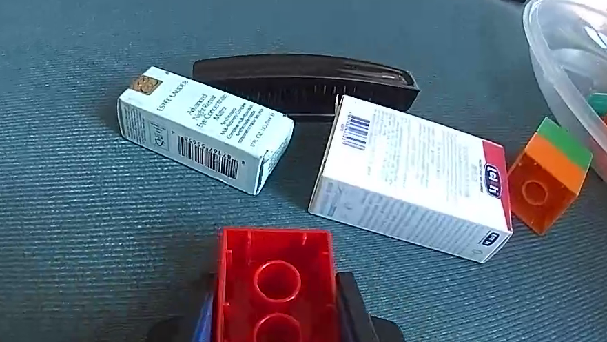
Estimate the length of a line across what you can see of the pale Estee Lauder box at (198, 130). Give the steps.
Actual size ≈ 3.3 cm
Edge pixels: (183, 165), (217, 89)
Apparent size = √((217 - 183)² + (165 - 89)²) = 83 px
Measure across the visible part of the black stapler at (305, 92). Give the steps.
Actual size ≈ 3.0 cm
Edge pixels: (305, 54), (305, 122)
Apparent size = 122 - 54 = 68 px
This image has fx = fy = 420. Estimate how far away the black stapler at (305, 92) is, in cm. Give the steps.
Depth = focal length × actual size / apparent size = 420 × 3.0 / 68 = 18.5 cm
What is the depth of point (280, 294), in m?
0.116
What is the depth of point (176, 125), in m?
0.153
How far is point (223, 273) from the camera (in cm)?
11.2
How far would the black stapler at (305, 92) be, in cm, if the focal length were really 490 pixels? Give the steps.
Depth = focal length × actual size / apparent size = 490 × 3.0 / 68 = 21.6 cm
